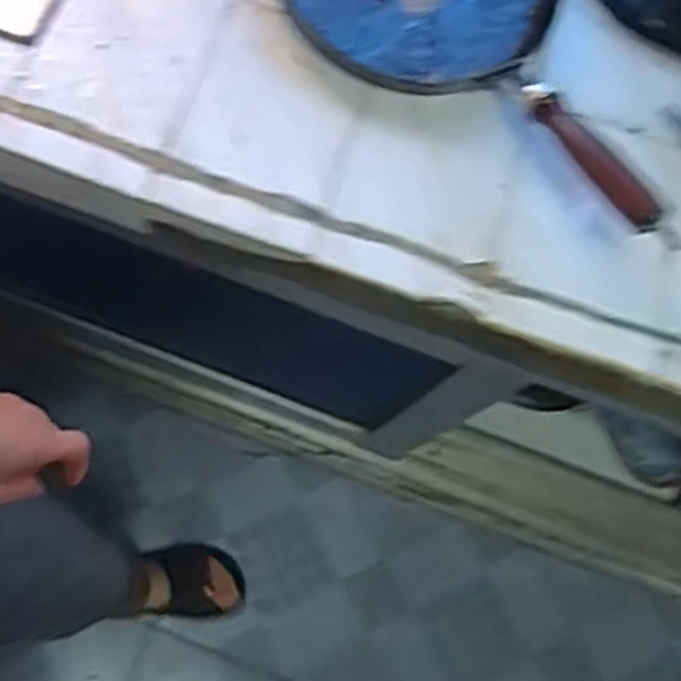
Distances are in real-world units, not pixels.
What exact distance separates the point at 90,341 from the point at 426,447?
20.12 inches

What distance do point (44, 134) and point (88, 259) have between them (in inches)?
21.06

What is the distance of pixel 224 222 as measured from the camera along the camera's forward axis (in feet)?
2.337

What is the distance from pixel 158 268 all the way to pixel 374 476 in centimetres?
44.6

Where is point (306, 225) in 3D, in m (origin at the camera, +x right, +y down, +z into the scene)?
(-0.031, -0.100, 0.734)

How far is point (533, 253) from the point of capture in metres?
0.792

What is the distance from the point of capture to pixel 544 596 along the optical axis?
1381mm

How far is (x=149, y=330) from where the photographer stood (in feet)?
4.113

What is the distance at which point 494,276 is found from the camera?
0.755 meters

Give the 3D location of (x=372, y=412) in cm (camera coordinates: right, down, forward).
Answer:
(3.7, 9.1, 124.4)

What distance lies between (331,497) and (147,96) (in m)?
0.794

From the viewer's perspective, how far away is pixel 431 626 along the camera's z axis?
1342 mm

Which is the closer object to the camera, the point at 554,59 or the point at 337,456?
the point at 554,59

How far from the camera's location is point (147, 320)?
4.095 ft

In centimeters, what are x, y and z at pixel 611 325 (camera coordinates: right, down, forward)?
(22.0, -1.9, 76.6)

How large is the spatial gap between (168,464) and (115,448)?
0.279 ft

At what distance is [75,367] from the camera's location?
4.192ft

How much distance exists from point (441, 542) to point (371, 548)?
0.102m

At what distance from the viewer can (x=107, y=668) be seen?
1.247 metres
